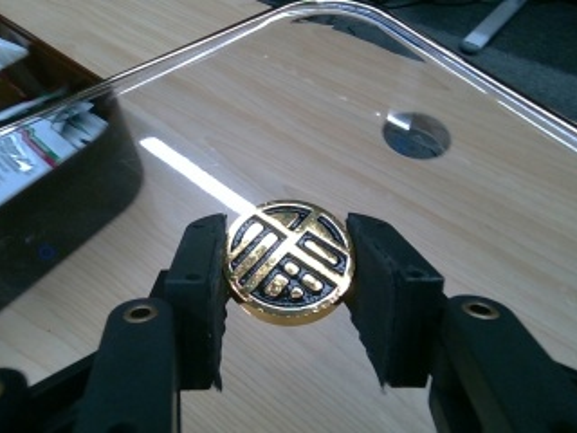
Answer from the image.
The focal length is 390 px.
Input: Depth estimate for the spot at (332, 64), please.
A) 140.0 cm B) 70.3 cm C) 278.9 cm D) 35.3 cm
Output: D
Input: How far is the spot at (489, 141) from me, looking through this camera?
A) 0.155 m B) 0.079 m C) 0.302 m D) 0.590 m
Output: C
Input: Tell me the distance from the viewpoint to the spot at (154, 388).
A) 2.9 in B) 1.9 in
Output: B
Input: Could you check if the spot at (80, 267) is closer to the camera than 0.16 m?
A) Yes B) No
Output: B
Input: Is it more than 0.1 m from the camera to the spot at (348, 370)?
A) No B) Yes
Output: B
